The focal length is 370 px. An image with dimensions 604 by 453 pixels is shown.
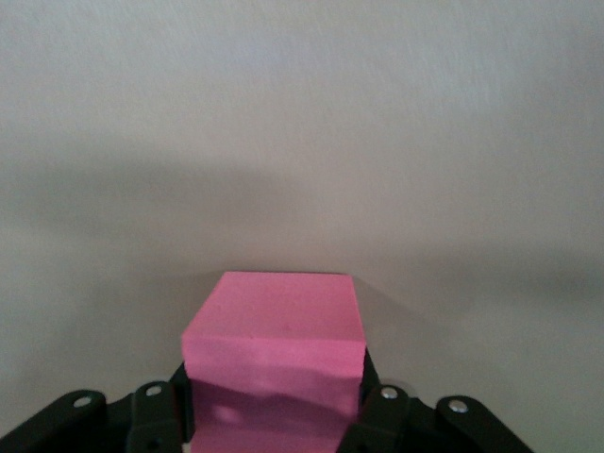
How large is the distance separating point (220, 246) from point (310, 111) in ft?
0.24

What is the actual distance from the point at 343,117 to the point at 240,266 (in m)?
0.08

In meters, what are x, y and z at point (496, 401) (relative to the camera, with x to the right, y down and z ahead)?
(0.097, 0.087, 0.184)

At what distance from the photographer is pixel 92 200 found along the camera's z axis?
6.55 inches

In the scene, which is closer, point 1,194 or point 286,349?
point 286,349

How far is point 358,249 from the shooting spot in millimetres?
167

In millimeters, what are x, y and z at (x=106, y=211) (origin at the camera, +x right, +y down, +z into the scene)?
(-91, -9, 167)

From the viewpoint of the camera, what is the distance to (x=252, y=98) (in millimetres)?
152

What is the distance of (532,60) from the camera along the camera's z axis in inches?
5.67

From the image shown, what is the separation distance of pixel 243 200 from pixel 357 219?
5.2 cm

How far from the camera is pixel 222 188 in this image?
0.16m

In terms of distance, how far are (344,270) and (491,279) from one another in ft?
0.22

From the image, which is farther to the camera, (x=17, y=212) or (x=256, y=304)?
(x=17, y=212)

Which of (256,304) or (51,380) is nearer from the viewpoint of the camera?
(256,304)

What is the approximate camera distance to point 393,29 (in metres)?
0.14

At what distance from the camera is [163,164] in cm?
16.1

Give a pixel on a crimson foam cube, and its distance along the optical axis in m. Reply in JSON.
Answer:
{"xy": [275, 349], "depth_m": 0.112}

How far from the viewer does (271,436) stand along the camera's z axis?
0.397ft
